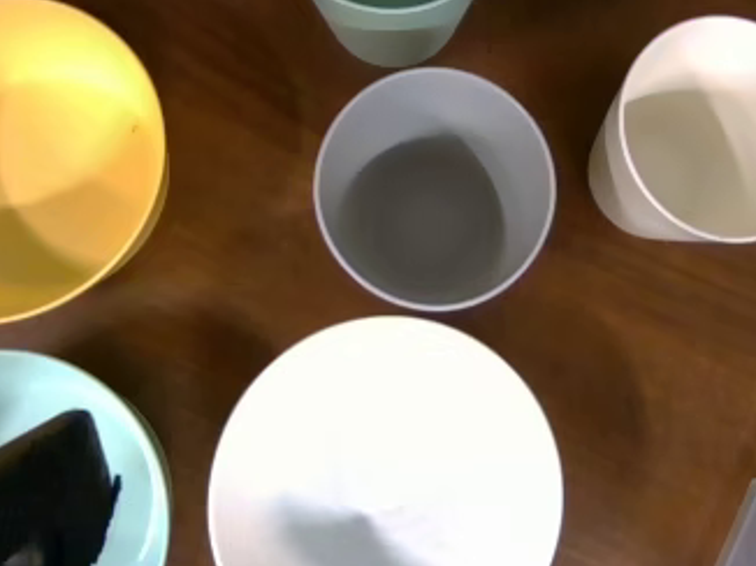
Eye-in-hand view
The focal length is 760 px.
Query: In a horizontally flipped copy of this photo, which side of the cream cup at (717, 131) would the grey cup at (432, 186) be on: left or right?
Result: Right.
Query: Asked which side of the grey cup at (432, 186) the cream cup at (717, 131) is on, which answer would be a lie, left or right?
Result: Left.
